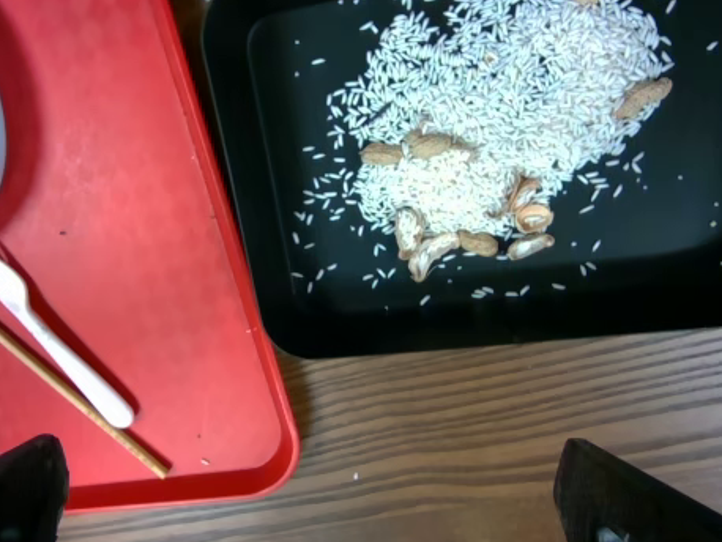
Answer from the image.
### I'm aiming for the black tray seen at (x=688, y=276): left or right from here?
right

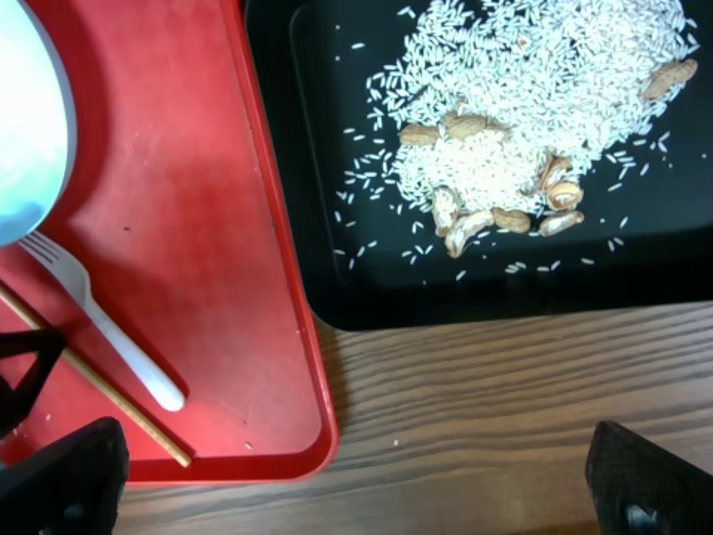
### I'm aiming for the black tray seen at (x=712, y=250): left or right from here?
right

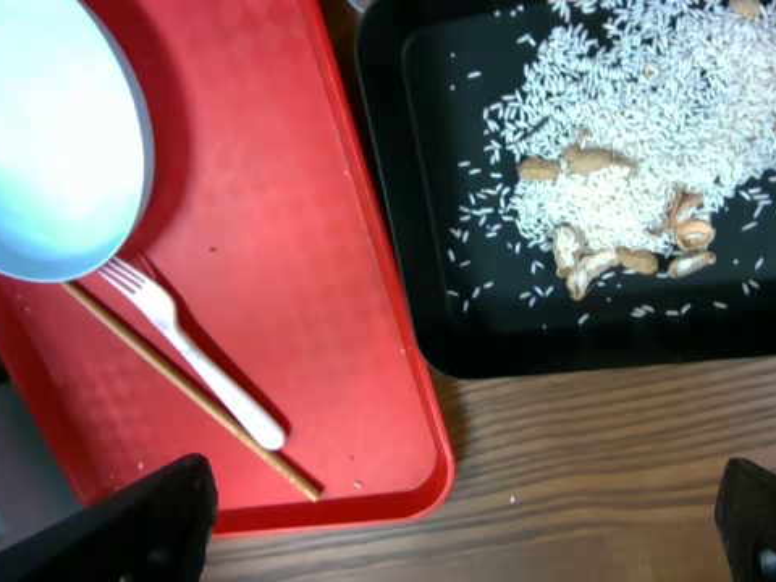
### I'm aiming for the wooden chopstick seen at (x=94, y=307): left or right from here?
left

